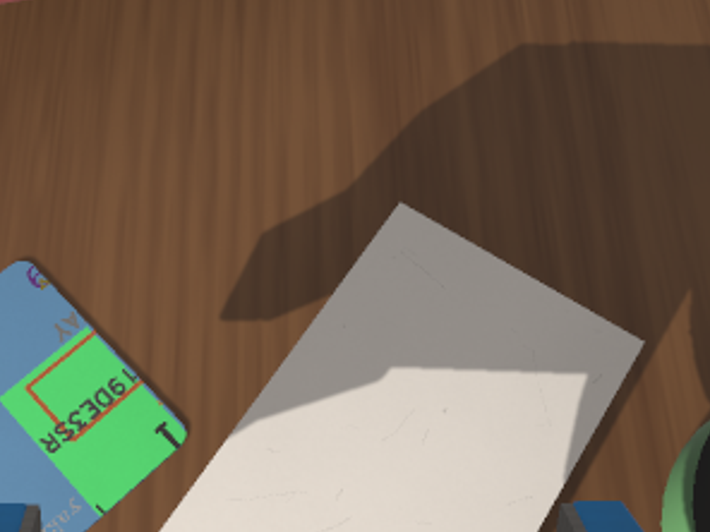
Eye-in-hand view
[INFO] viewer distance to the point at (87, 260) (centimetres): 20
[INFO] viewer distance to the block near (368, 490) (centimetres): 16
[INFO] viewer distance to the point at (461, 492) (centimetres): 16
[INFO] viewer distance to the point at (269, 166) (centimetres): 22
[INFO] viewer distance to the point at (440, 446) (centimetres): 16
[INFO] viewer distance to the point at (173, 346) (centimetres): 20
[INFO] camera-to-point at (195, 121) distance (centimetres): 22
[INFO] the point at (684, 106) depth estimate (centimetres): 23
